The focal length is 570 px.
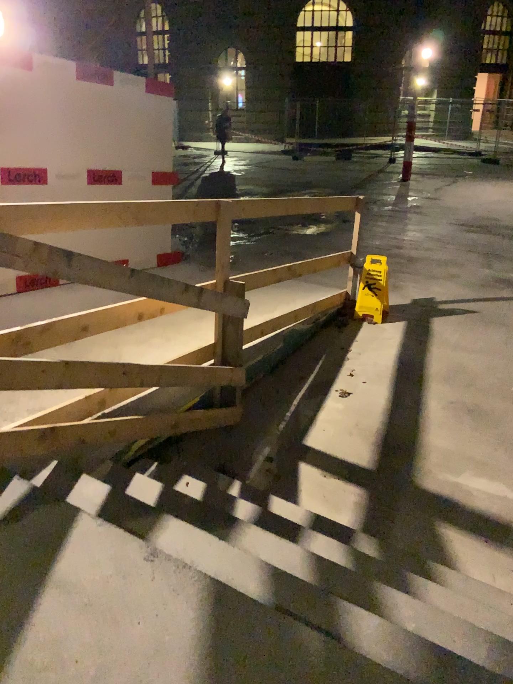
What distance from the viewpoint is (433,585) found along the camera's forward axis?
2.35m

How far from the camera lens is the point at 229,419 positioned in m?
3.83

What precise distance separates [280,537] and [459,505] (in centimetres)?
132

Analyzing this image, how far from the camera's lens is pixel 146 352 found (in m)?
3.92

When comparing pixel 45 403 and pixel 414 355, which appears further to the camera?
pixel 414 355

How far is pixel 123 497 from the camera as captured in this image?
2328mm

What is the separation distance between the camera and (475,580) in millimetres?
2619

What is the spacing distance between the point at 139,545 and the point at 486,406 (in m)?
3.08

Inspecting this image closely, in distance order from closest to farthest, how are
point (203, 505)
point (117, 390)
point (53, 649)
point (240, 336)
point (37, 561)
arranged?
point (53, 649) < point (37, 561) < point (203, 505) < point (117, 390) < point (240, 336)

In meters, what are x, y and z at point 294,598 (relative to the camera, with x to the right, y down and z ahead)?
(0.12, 0.85, 1.83)

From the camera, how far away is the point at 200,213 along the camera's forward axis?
337 cm

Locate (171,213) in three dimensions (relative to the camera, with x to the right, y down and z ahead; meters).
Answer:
(-0.47, -0.67, 3.13)

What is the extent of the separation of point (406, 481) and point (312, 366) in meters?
1.53

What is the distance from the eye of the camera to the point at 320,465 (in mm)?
3582

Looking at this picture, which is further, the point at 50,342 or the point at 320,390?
the point at 320,390

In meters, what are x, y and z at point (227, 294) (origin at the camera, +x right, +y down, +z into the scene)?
(-0.18, -0.26, 3.64)

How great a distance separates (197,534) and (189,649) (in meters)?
0.68

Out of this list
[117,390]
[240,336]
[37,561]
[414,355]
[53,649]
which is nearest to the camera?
[53,649]

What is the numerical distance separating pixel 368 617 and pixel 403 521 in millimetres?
1387

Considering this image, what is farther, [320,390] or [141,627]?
[320,390]

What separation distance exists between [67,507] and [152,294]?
1186 millimetres

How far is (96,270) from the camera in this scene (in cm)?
250

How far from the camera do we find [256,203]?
13.4 feet
